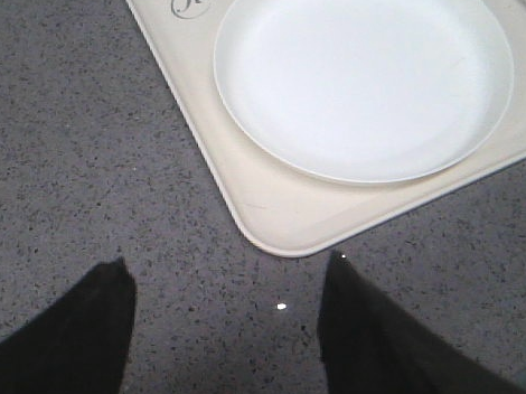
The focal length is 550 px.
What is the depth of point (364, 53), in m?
0.37
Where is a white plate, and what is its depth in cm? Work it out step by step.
Position in the image: (364, 67)
Edge pixels: (214, 67), (512, 67)
Size in pixels = 512 - 214 = 298 px
True size ≈ 18.4 cm
Distance from the camera = focal length · true size / size in pixels = 550 · 18.4 / 298 = 34.0 cm
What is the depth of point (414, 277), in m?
0.30
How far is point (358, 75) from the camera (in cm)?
35.9
